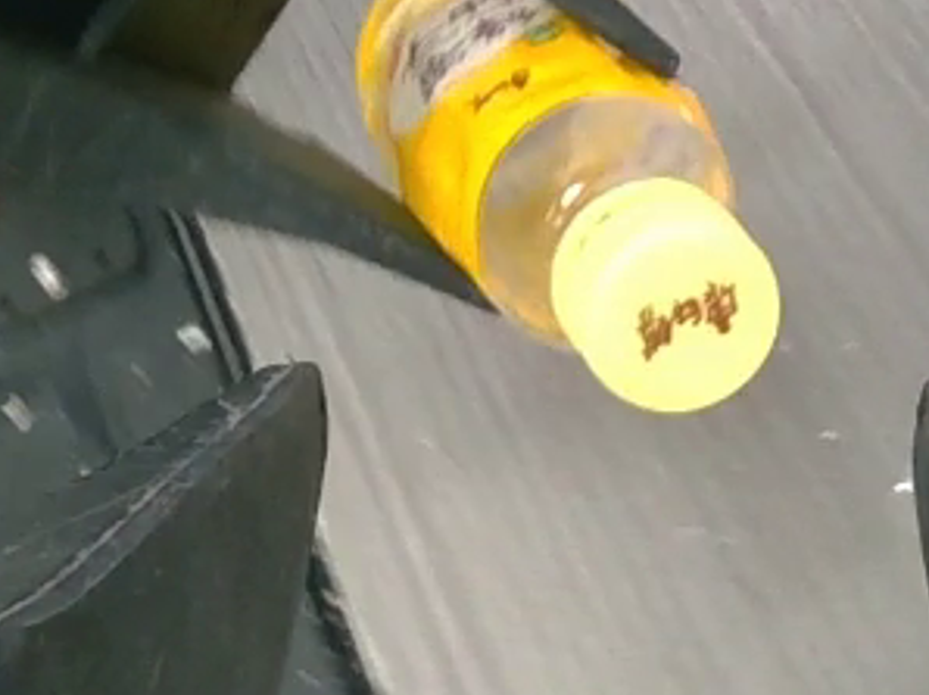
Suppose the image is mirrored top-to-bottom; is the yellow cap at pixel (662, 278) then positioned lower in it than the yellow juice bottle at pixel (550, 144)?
no
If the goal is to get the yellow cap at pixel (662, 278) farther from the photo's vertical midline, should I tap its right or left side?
left
